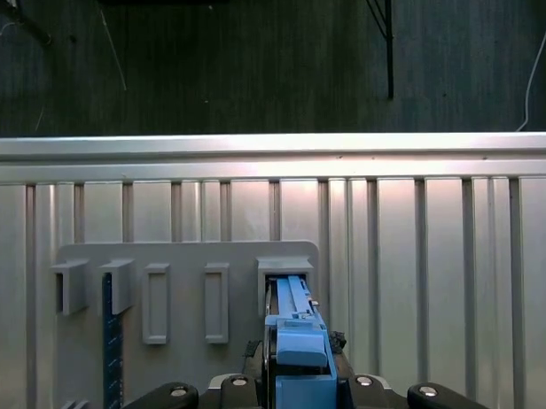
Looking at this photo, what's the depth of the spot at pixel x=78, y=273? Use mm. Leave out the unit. 262
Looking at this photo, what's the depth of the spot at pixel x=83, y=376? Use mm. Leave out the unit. 272
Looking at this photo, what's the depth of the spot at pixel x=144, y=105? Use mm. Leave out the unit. 1115
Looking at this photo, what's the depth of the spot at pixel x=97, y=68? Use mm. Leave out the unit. 1118
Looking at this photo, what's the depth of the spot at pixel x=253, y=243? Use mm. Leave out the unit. 276
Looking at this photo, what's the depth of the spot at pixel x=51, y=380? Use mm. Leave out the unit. 278
